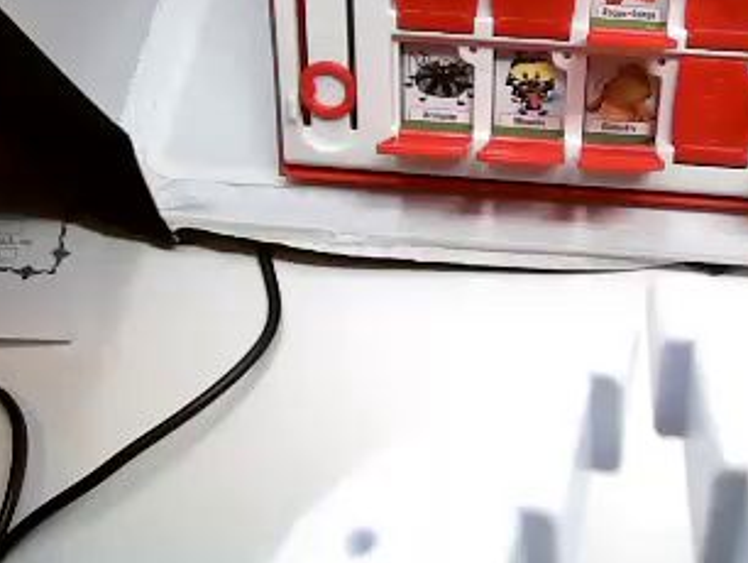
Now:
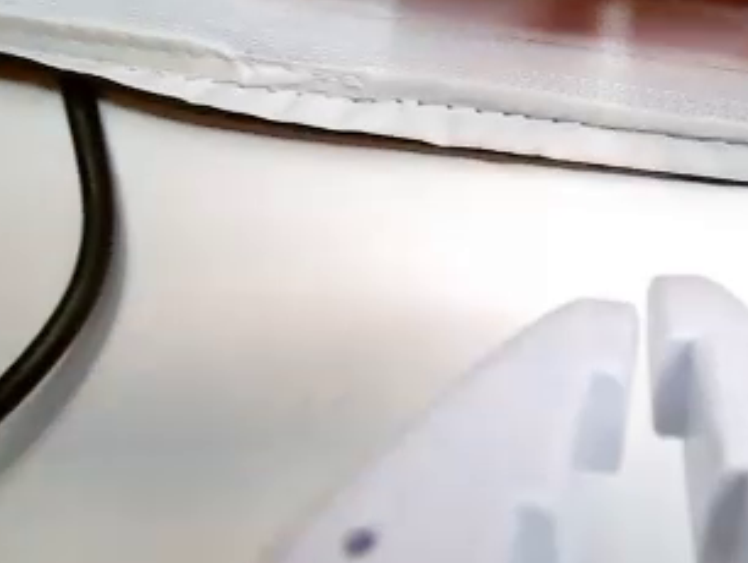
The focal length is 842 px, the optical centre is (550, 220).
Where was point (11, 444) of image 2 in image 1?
[233, 400]
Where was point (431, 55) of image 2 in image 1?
[415, 226]
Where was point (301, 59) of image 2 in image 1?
[363, 231]
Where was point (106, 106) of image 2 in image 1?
[275, 259]
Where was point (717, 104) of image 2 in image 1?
[528, 237]
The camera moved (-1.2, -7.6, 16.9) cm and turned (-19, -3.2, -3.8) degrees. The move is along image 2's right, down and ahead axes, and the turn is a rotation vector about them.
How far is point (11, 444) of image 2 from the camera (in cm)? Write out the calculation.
In image 1: (233, 400)
Lens distortion: small
With the camera's turn undone = (233, 400) rotated by (19, 3.2, 3.8) degrees = (287, 98)
Shift in y = 98 - 444 = -346 px
Pixels from centre = 98 - 220 = -122 px
Depth = (focal length × move down - pixels from centre × move ahead) / shift = (842 × (-7.6) - (-122) × 16.9) / (-346) = (-6399.2 - (-2061.8)) / (-346) = -4337.4 / (-346) = 12.5 cm
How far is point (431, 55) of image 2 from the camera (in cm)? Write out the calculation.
In image 1: (415, 226)
Lens distortion: small
With the camera's turn undone = (415, 226) rotated by (19, 3.2, 3.8) degrees = (467, -70)
Shift in y = -70 - 55 = -125 px
Pixels from centre = -70 - 220 = -290 px
Depth = (focal length × move down - pixels from centre × move ahead) / shift = (842 × (-7.6) - (-290) × 16.9) / (-125) = (-6399.2 - (-4901)) / (-125) = -1498.2 / (-125) = 12.0 cm
